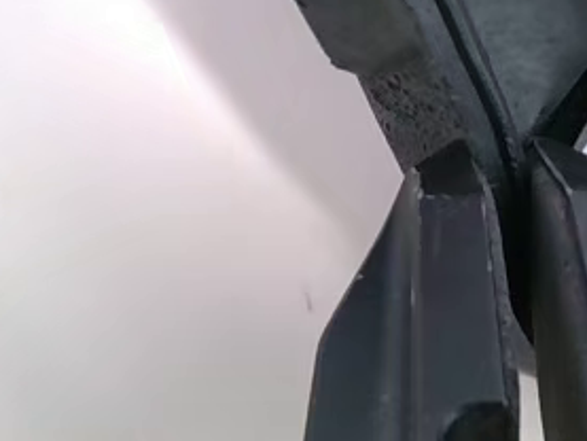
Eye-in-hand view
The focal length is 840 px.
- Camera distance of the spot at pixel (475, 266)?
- 0.071 meters
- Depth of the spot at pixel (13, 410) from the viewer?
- 0.157 meters
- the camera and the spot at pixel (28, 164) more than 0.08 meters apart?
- yes
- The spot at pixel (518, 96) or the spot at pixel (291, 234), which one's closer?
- the spot at pixel (518, 96)
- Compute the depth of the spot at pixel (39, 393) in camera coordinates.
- 0.158 meters
